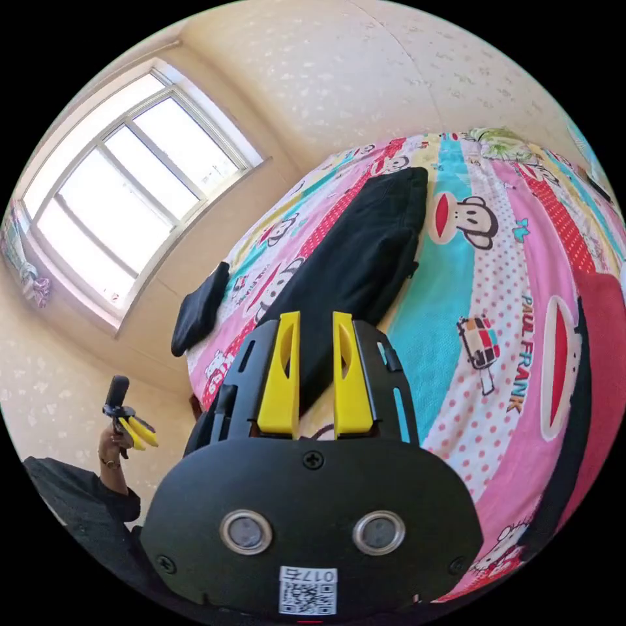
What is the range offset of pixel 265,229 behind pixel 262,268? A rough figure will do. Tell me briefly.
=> Compared with pixel 262,268, pixel 265,229 is farther from the lens by 24 cm.
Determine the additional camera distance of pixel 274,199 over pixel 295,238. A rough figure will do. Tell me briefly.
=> How much farther pixel 274,199 is than pixel 295,238 from the camera: 100 cm.
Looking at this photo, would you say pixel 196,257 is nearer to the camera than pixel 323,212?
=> no
